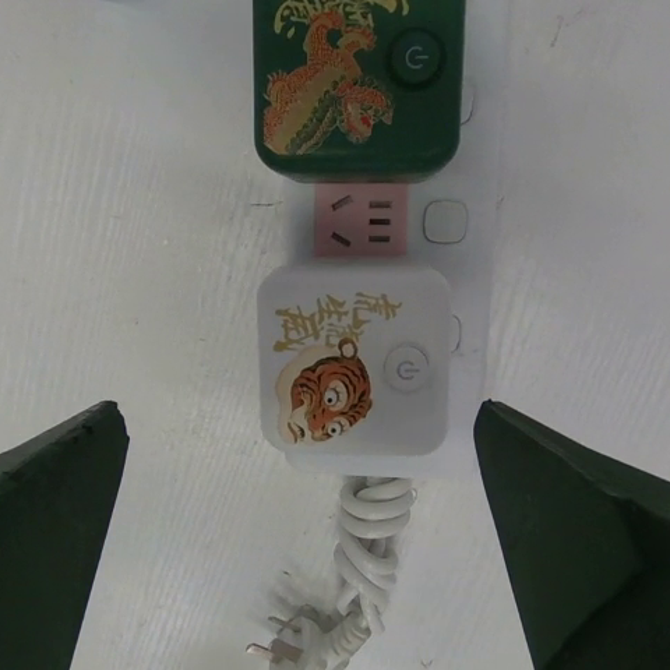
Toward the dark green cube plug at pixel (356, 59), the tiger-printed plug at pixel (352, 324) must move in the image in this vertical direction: up.
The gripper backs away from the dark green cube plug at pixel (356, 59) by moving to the left.
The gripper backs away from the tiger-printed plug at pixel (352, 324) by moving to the left.
